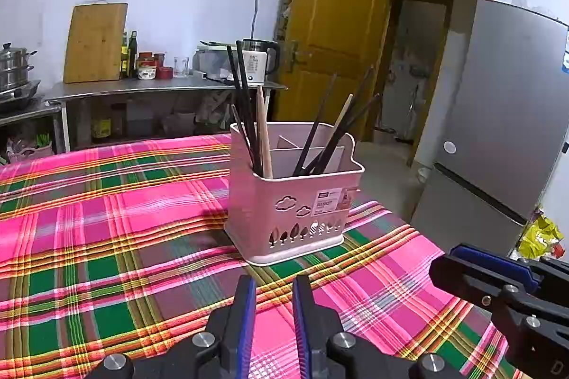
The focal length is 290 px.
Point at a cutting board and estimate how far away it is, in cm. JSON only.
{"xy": [94, 42], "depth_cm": 111.0}
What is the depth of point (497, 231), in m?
0.90
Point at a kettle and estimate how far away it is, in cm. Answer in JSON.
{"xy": [255, 49], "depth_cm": 127.9}
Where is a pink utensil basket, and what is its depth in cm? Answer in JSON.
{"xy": [284, 217], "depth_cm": 31.6}
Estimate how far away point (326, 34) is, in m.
1.51
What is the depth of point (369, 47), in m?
1.75
